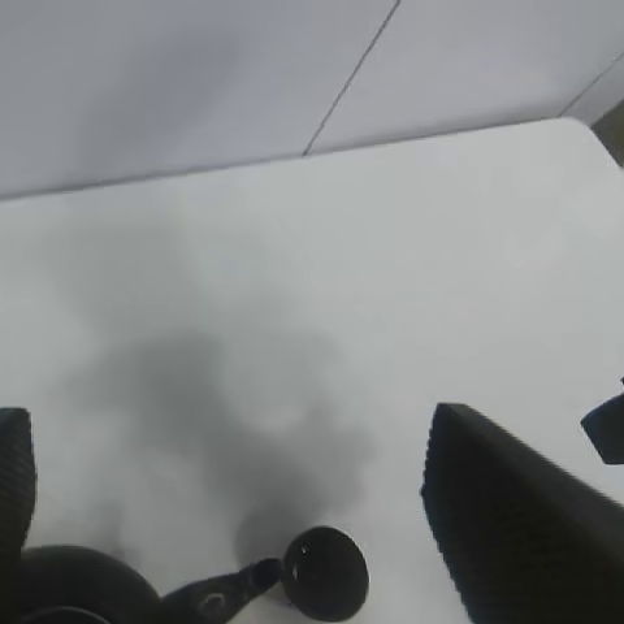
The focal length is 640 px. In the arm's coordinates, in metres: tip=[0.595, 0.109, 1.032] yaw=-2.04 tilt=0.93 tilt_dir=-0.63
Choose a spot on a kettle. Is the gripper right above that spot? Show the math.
Kettle: at (73, 585)
Spot straight below the gripper: (116, 593)
Gap right in the image ≈ -0.020 m
Gap up in the image ≈ 0.002 m
Image right, in the arm's axes = (cos(yaw), sin(yaw)) = (cos(-2.04), sin(-2.04)) = (-0.452, -0.892)
Image up, in the arm's axes = (-sin(yaw), cos(yaw)) = (0.892, -0.452)
Move = gap right × image right + gap up × image up = -0.020 × (-0.452, -0.892) + 0.002 × (0.892, -0.452) = (0.011, 0.017) m
Goal = tip + move = (0.595, 0.109) + (0.011, 0.017) = (0.606, 0.126) m
Length of the move = √(0.011² + 0.017²) = 0.02025 m
Lined up (within 0.02 m)? 0.02025 ≥ 0.02, so no
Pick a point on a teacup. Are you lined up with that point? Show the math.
Teacup: at (326, 572)
Spot straight below the gripper: (116, 593)
Gap right in the image ≈ 0.133 m
Gap up in the image ≈ 0.020 m
Image right, in the arm's axes = (cos(yaw), sin(yaw)) = (cos(-2.04), sin(-2.04)) = (-0.452, -0.892)
Image up, in the arm's axes = (-sin(yaw), cos(yaw)) = (0.892, -0.452)
Move = gap right × image right + gap up × image up = 0.133 × (-0.452, -0.892) + 0.020 × (0.892, -0.452) = (-0.042, -0.128) m
Goal = tip + move = (0.595, 0.109) + (-0.042, -0.128) = (0.553, -0.019) m
Length of the move = √((-0.042)² + (-0.128)²) = 0.135 m
Lined up (within 0.02 m)? 0.135 ≥ 0.02, so no
